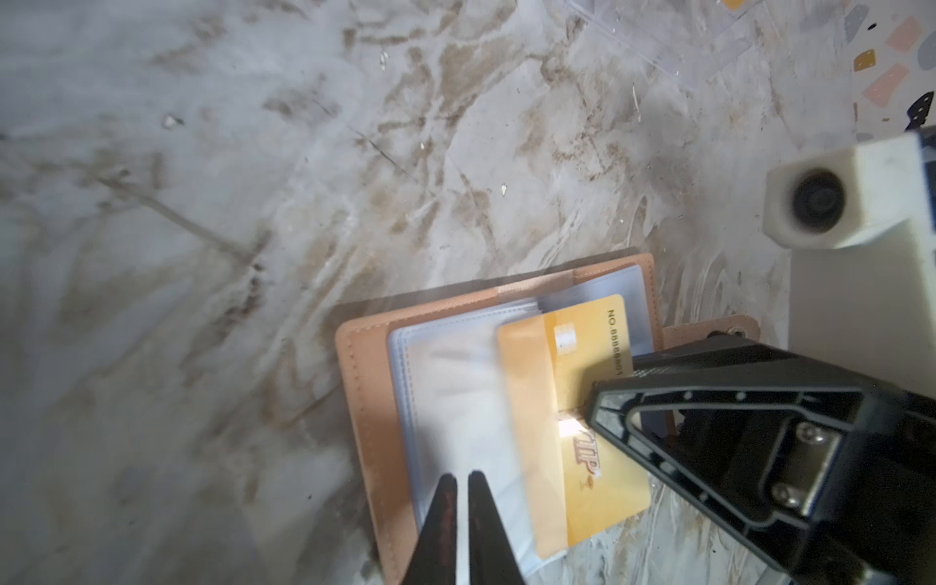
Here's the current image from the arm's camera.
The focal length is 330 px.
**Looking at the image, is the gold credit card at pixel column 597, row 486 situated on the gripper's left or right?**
right

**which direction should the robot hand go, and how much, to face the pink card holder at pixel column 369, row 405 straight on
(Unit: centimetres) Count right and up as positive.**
[-2.8, 1.8]

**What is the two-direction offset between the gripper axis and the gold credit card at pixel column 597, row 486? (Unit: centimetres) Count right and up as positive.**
[5.3, -2.9]

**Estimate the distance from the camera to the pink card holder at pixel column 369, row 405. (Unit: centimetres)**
9.9

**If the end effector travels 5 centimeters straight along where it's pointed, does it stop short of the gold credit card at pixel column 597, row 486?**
No

